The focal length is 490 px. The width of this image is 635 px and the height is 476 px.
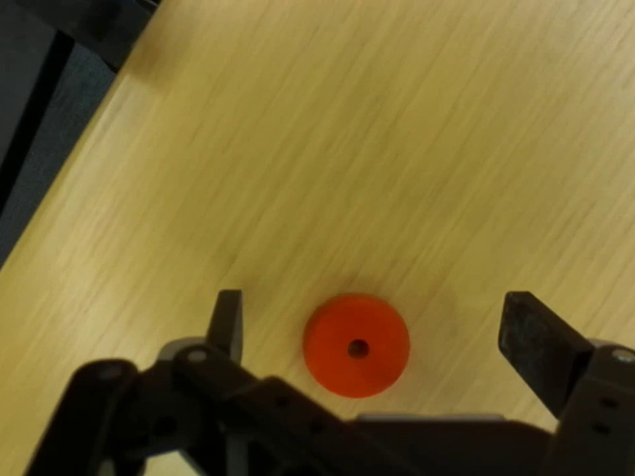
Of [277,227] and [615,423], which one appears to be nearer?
[615,423]

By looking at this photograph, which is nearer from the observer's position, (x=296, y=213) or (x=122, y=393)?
(x=122, y=393)

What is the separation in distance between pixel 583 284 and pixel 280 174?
116 mm

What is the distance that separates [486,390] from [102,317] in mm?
144

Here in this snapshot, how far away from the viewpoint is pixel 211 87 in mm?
161

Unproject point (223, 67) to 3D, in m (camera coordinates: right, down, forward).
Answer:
(-0.031, -0.057, 0.160)

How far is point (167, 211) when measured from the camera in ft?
0.542

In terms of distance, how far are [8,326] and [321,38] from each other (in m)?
0.149

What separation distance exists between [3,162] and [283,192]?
0.099 meters

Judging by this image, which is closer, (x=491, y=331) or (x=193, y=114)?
(x=193, y=114)

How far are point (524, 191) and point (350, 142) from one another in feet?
0.210

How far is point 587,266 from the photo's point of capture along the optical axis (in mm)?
182

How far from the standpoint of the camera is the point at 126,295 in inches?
6.62

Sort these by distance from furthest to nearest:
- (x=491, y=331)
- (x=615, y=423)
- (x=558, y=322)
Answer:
(x=491, y=331), (x=558, y=322), (x=615, y=423)

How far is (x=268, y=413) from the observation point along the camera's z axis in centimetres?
8.7

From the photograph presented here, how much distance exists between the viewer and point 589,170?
177mm

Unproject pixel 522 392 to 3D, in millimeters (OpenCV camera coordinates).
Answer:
(76, 58, 187)

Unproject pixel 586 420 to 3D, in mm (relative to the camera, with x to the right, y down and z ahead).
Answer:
(48, 33, 90)

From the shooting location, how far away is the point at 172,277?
0.554 feet

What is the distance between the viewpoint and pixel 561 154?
0.575 ft

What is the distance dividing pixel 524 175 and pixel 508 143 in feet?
0.042

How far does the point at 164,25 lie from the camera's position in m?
0.157

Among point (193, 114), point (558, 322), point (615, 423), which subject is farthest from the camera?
point (193, 114)
